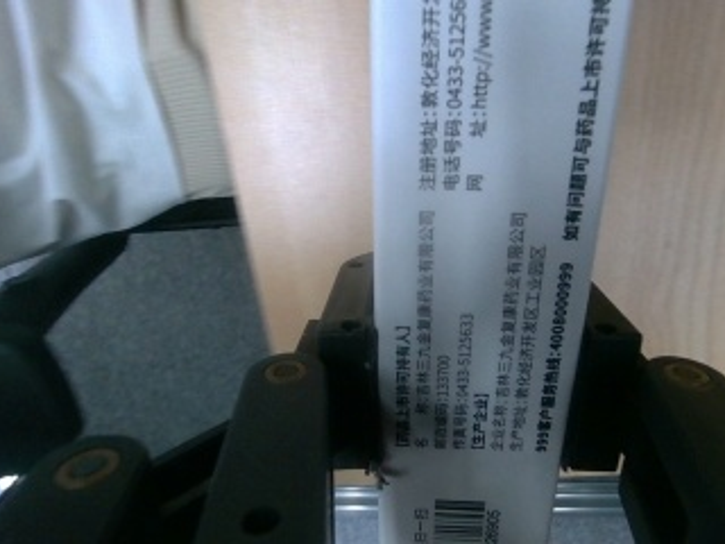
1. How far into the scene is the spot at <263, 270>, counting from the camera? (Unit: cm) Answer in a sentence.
From the viewpoint of this photo, the spot at <263, 270> is 23.6cm away.
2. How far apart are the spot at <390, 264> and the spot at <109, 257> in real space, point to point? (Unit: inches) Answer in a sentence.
Between the spot at <390, 264> and the spot at <109, 257>, the distance is 18.7in.
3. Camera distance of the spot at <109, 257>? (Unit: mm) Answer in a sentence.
The depth of the spot at <109, 257> is 479mm.
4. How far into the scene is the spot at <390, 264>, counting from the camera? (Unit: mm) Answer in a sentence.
The depth of the spot at <390, 264> is 67mm.
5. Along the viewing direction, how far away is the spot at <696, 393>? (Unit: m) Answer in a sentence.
The z-distance from the camera to the spot at <696, 393> is 0.064m.
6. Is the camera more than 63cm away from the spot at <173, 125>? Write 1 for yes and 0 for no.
0
